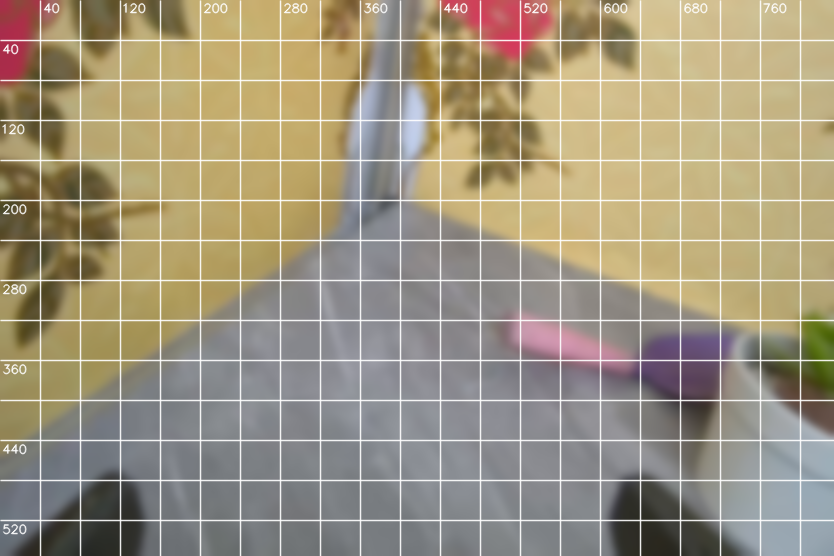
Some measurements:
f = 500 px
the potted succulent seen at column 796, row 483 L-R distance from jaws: Right: 8.3 inches.
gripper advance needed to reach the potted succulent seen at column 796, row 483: 4.0 inches.
